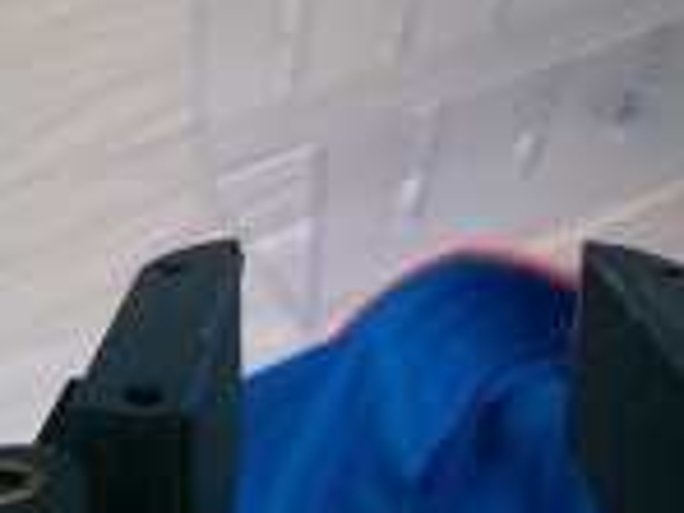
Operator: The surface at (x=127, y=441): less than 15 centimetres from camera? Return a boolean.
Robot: true
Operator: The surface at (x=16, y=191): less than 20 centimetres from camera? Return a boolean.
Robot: false
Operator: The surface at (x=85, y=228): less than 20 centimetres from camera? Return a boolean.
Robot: false
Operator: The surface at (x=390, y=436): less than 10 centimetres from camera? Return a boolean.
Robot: false
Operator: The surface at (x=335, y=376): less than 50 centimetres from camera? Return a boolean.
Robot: true
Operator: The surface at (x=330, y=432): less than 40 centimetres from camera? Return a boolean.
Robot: true
